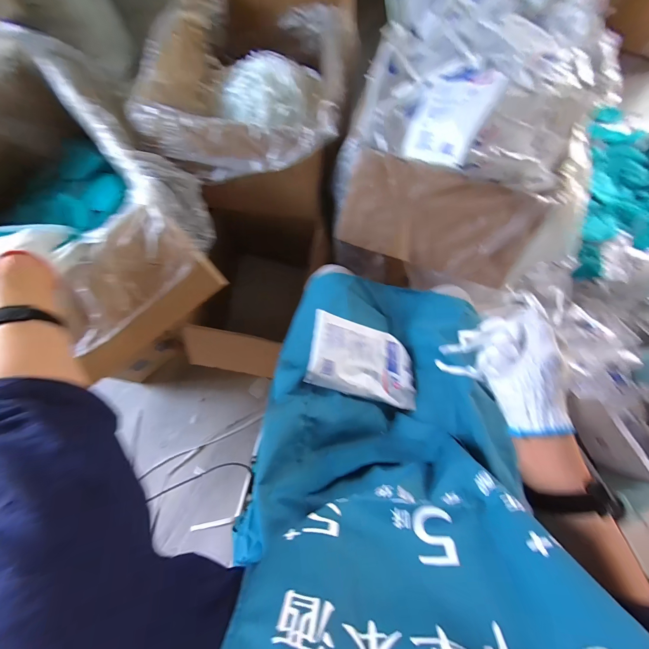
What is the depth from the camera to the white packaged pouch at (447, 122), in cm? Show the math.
Opposite edges: (476, 68), (426, 163)
Actual size across the view ≈ 19.1 cm
Size in the image = √((476 - 426)² + (163 - 68)²) = 107 px
Focal length ≈ 300 px
Distance from the camera = focal length × actual size / size in the image = 300 × 19.1 / 107 = 53.6 cm
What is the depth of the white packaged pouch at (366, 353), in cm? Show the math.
Opposite edges: (310, 346), (413, 375)
Actual size across the view ≈ 18.0 cm
Size in the image = √((413 - 310)² + (375 - 346)²) = 107 px
Distance from the camera = focal length × actual size / size in the image = 300 × 18.0 / 107 = 50.5 cm
